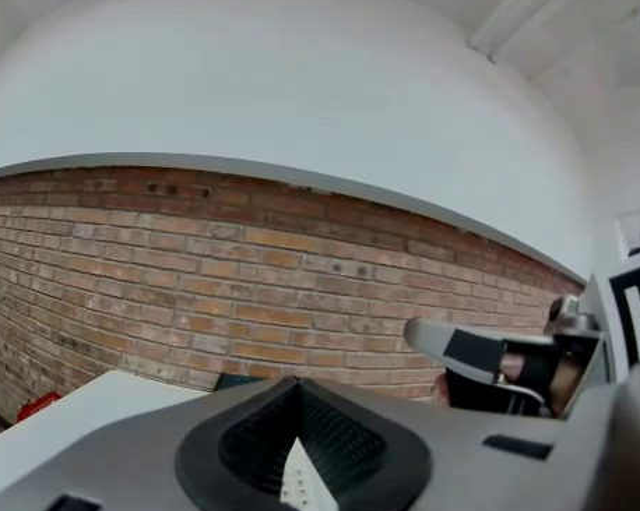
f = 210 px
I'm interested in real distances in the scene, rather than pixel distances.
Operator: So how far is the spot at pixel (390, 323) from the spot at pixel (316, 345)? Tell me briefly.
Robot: Around 273 mm, point to point.
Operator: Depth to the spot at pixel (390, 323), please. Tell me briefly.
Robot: About 705 mm.
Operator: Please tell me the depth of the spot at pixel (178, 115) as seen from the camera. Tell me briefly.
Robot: 488 mm from the camera.
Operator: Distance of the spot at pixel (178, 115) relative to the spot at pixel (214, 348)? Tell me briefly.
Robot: Close to 724 mm.
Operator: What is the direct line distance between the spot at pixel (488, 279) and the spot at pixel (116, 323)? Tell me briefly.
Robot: That's roughly 1501 mm.
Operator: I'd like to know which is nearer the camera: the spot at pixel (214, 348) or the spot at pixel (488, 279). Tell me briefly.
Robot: Pretty sure it's the spot at pixel (214, 348).
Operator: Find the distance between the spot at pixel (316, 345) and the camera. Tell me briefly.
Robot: About 636 mm from the camera.
